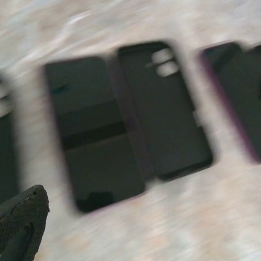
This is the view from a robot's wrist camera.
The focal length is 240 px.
(1) Tell me the distance from the viewpoint to the phone case @ x=166, y=108. (in inches) Roughly is fine.
Solution: 10 inches.
(2) how long is the thing, the phone case @ x=166, y=108
(in inches) Roughly is fine.
Solution: 6 inches.
